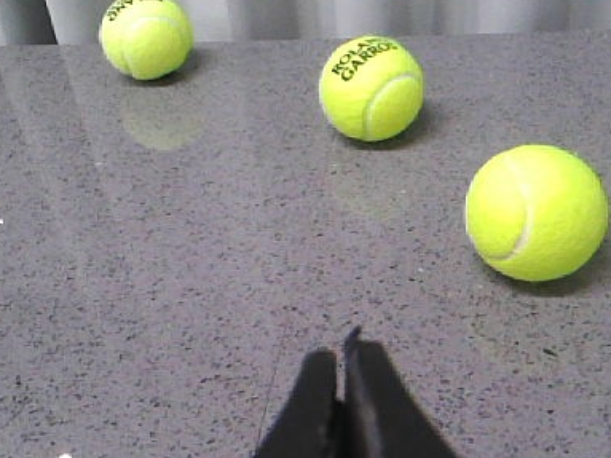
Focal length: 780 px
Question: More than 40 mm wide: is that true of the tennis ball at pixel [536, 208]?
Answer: Yep

